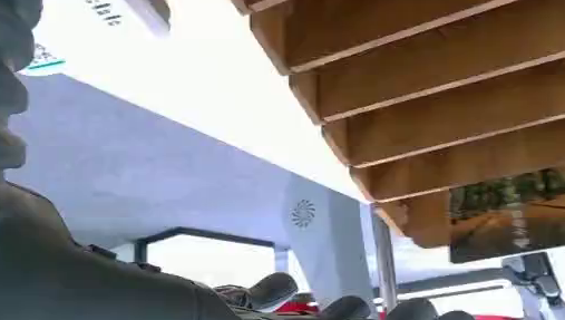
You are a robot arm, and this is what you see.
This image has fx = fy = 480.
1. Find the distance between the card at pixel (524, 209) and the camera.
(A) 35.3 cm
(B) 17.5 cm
B
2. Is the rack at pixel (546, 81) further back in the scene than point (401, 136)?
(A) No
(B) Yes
A
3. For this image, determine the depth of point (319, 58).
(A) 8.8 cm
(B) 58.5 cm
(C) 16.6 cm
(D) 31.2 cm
C
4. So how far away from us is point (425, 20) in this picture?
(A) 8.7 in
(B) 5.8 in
B
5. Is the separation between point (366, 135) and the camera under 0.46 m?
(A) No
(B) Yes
B
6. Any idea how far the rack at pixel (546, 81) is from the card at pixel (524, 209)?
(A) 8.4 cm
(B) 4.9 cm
B
